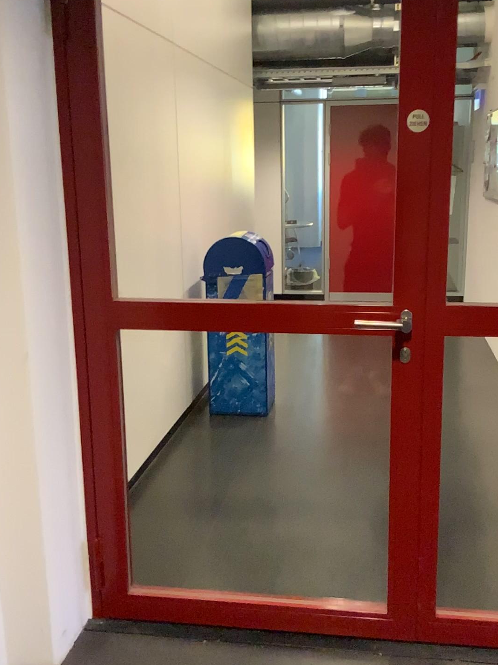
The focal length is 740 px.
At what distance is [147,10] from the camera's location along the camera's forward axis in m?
3.59

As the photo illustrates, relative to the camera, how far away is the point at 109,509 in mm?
2463

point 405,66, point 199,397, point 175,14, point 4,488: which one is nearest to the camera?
point 405,66

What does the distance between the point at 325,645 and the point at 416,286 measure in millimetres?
1180

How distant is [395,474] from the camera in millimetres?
2249

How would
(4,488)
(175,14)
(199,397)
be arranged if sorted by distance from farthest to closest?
(199,397), (175,14), (4,488)

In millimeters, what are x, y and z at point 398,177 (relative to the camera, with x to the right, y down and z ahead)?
(426, -439, 2088)

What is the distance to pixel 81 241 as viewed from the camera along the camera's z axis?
2.26 meters

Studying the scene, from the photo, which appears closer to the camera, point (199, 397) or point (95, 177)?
point (95, 177)

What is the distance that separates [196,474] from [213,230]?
1.88m

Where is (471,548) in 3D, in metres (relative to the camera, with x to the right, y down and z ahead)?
(0.88, 0.85, 2.90)

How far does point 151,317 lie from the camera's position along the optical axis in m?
2.27

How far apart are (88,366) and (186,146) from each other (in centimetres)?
227

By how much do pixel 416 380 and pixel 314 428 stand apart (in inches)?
84.2

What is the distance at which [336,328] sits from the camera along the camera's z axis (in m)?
2.15

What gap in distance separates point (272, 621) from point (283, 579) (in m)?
0.29

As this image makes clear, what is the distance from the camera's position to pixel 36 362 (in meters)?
2.12

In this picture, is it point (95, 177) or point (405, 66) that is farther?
point (95, 177)

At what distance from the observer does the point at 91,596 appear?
251 cm

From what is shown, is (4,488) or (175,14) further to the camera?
(175,14)

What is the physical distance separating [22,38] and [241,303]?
95cm

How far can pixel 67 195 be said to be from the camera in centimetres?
223

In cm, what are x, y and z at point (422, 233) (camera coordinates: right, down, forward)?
(49, -28, 207)
